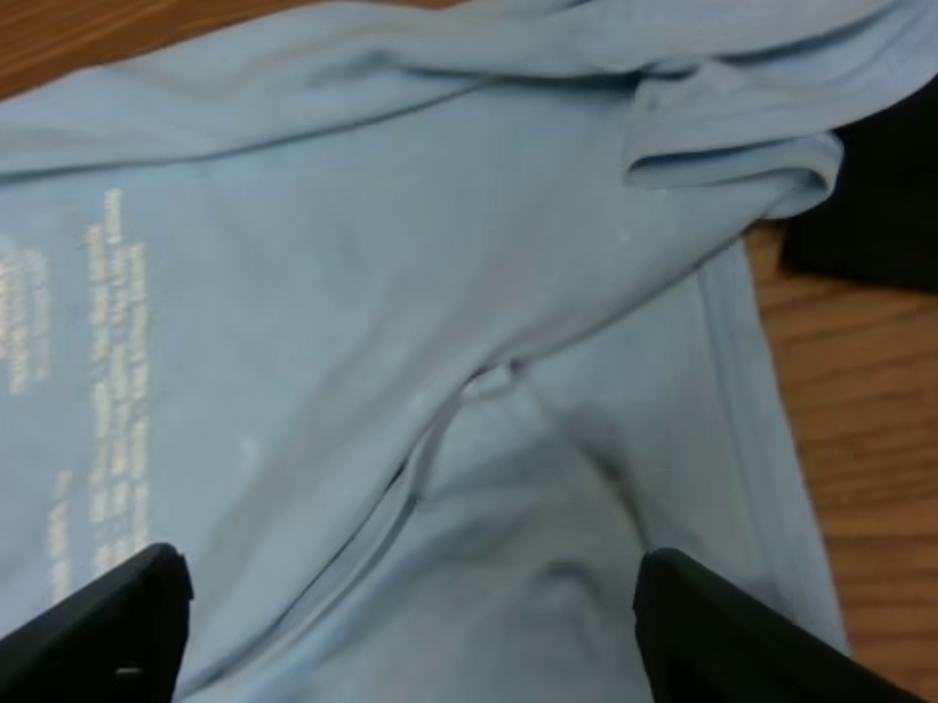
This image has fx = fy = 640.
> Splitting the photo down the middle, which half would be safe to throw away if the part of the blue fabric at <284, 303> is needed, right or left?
Right
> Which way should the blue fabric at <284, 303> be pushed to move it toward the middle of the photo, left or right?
Right
